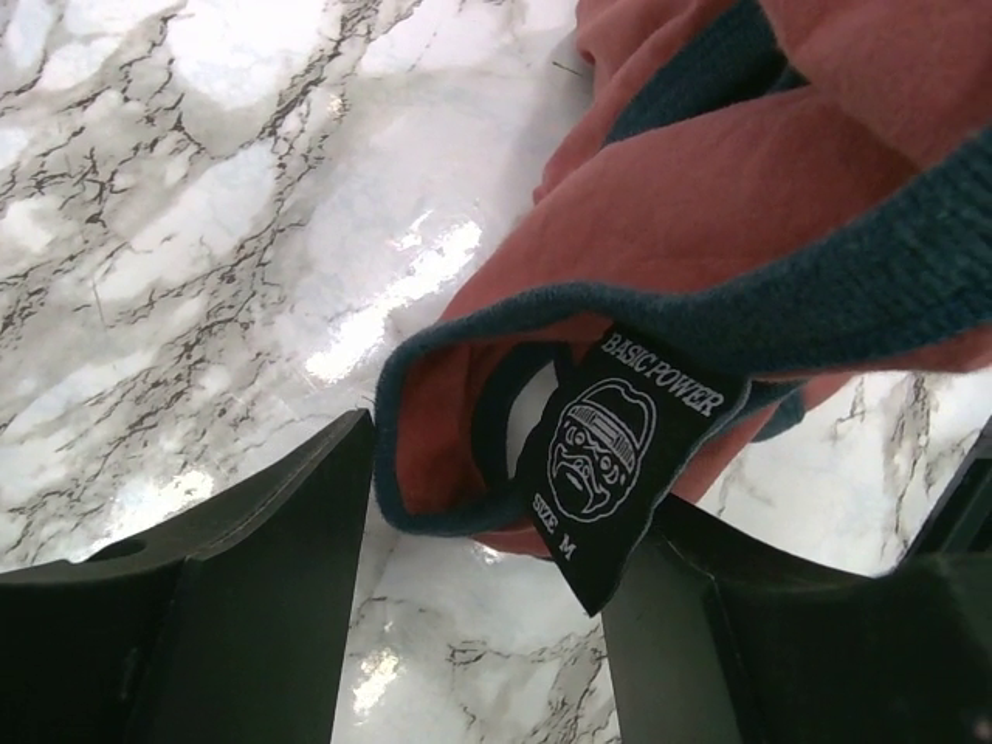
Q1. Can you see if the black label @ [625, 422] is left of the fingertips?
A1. no

